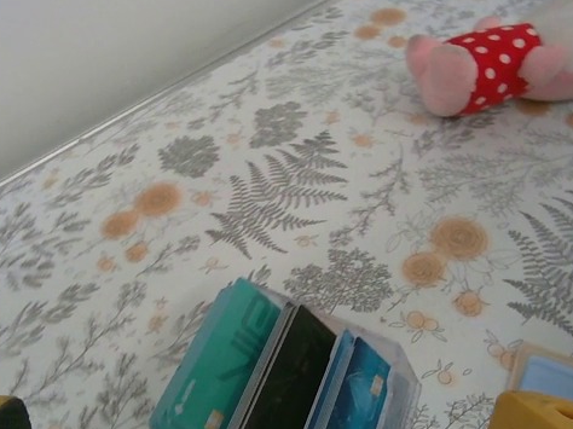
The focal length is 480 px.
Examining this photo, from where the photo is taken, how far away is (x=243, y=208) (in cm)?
40.5

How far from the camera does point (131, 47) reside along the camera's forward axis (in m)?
0.528

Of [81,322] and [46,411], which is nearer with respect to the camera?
[46,411]

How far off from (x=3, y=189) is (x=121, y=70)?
0.188m

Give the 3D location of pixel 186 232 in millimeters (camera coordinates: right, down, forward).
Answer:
(-84, 15, 392)

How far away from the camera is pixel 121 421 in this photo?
0.294m

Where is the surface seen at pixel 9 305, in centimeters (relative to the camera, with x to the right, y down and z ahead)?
(-22.1, 7.2, 35.8)

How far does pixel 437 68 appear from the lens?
16.16 inches

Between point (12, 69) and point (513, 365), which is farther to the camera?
point (12, 69)

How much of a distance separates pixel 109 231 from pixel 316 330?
0.219m

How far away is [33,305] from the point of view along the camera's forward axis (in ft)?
1.169

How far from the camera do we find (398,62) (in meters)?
0.524

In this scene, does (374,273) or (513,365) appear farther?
(374,273)

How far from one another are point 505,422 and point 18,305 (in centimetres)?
37.0

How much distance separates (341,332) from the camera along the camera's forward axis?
268 mm

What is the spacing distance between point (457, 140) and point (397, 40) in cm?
17.2

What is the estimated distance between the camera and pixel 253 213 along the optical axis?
401 mm
